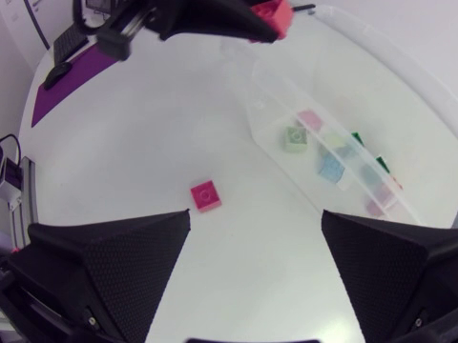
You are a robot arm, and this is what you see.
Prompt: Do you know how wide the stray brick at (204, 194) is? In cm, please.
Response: 3.3

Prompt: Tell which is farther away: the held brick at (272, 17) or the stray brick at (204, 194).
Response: stray brick

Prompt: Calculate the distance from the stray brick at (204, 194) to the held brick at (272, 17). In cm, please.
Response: 22.2

